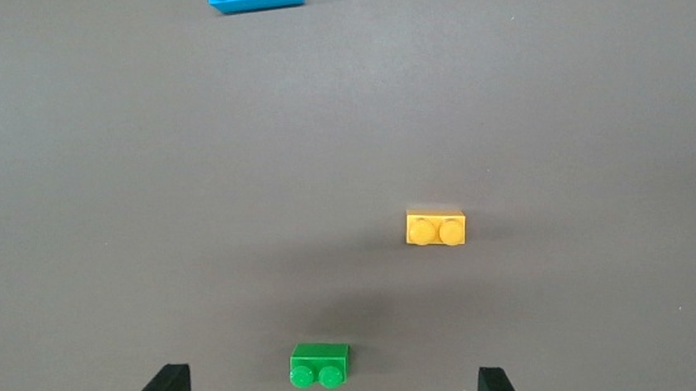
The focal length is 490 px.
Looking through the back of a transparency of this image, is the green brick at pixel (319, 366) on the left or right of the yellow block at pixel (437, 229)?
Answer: right
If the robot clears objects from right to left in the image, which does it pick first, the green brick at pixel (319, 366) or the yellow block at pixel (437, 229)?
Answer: the yellow block
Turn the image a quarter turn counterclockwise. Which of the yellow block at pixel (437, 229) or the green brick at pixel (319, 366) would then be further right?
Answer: the green brick
